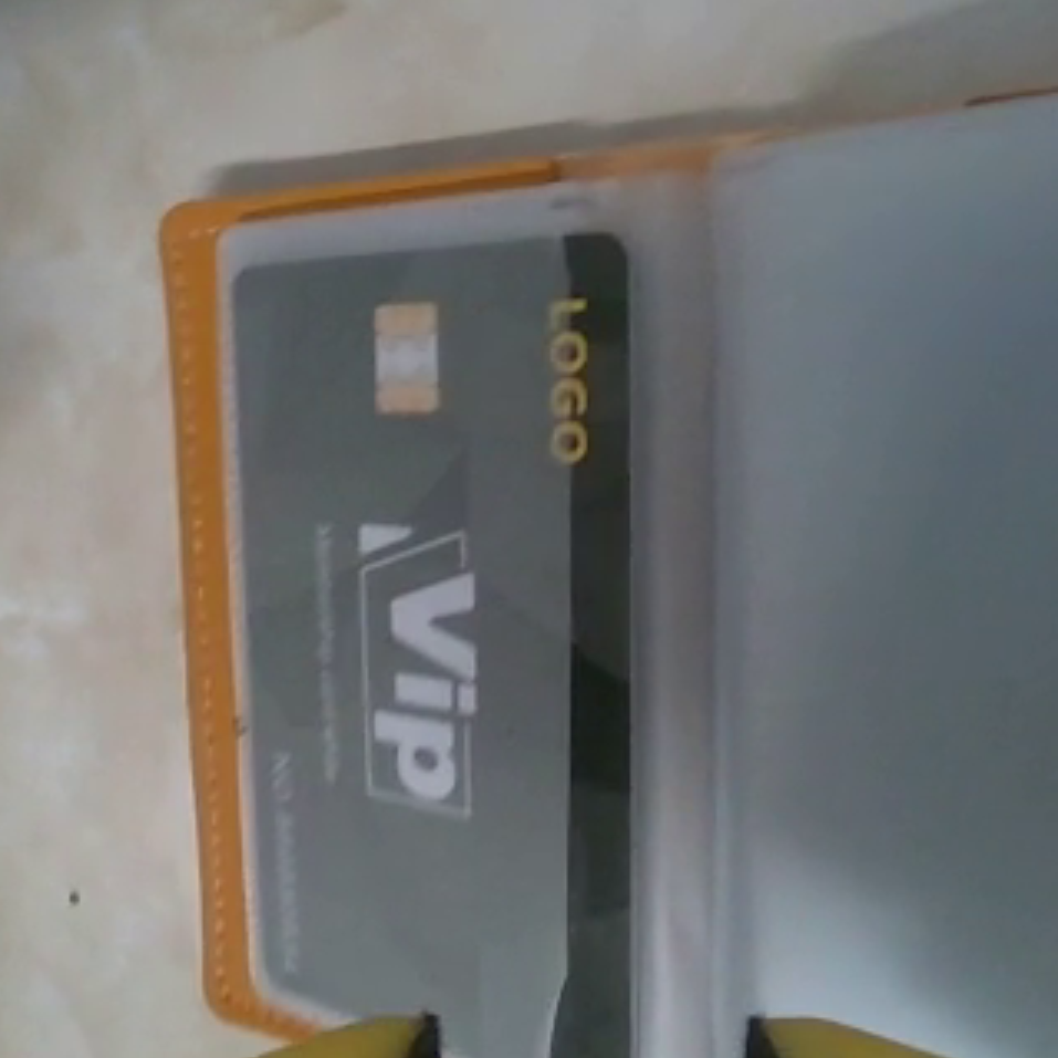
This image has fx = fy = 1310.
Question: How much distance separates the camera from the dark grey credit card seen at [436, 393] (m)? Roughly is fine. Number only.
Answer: 0.13

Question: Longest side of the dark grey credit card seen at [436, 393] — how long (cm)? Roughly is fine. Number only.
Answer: 8

